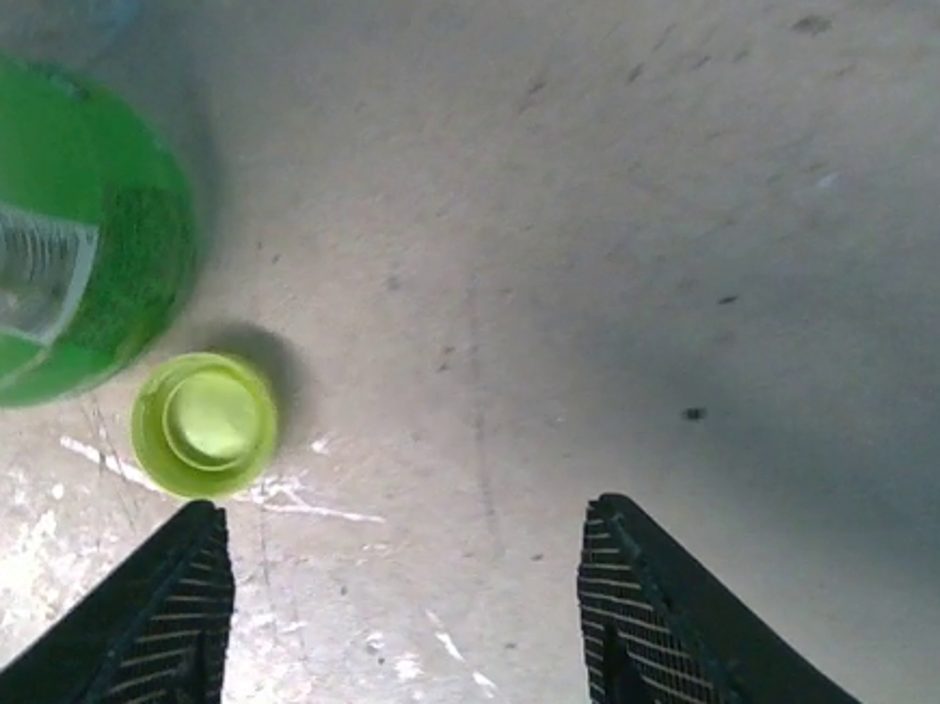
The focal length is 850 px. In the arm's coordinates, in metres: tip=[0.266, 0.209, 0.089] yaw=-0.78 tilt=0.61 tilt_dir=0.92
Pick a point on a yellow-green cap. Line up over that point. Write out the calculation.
Yellow-green cap: at (206, 422)
Where the gripper would land: (447, 457)
Gap right in the picture ≈ -0.050 m
Gap up in the picture ≈ 0.008 m
Picture right, in the arm's axes = (cos(yaw), sin(yaw)) = (cos(-0.78), sin(-0.78)) = (0.711, -0.703)
Picture up, in the arm's axes = (-sin(yaw), cos(yaw)) = (0.703, 0.711)
Move = gap right × picture right + gap up × picture up = -0.050 × (0.711, -0.703) + 0.008 × (0.703, 0.711) = (-0.030, 0.041) m
Goal = tip + move = (0.266, 0.209) + (-0.030, 0.041) = (0.236, 0.250) m
Length of the move = √((-0.030)² + 0.041²) = 0.051 m
Lined up before moving (within 0.02 m)? 0.051 ≥ 0.02, so no
